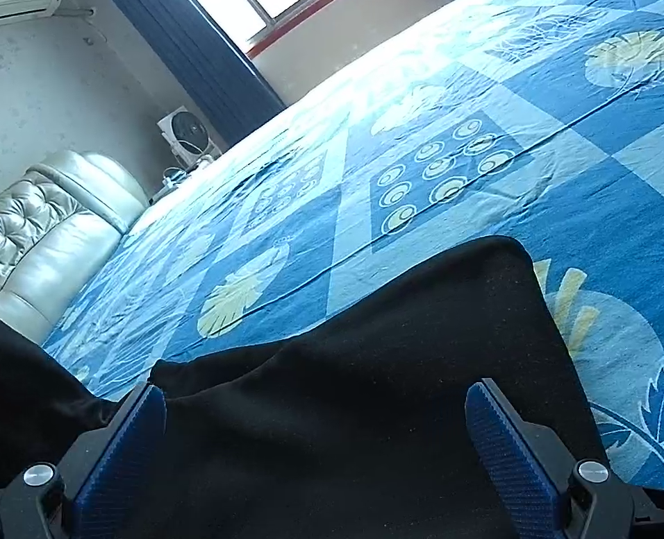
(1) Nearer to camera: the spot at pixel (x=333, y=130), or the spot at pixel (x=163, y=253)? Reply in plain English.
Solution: Looking at the spot at pixel (x=333, y=130) and the spot at pixel (x=163, y=253), the camera sits closer to the spot at pixel (x=333, y=130).
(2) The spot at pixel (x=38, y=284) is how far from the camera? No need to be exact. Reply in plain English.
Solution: Measured from the camera, the spot at pixel (x=38, y=284) is 124 centimetres away.
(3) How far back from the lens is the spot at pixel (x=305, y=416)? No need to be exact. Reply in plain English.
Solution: The depth of the spot at pixel (x=305, y=416) is 18 centimetres.
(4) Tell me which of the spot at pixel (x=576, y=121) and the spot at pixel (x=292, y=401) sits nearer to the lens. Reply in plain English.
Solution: From the camera's viewpoint, the closer of the spot at pixel (x=576, y=121) and the spot at pixel (x=292, y=401) is the spot at pixel (x=292, y=401).
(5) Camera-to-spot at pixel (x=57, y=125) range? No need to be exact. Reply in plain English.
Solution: From where the picture was taken, the spot at pixel (x=57, y=125) is about 200 centimetres away.
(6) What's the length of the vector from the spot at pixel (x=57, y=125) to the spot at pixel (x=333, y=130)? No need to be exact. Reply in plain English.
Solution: The Euclidean distance from the spot at pixel (x=57, y=125) to the spot at pixel (x=333, y=130) measures 210 centimetres.
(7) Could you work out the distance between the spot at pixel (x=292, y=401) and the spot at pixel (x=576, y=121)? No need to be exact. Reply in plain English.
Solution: The actual distance between the spot at pixel (x=292, y=401) and the spot at pixel (x=576, y=121) is close to 28 centimetres.
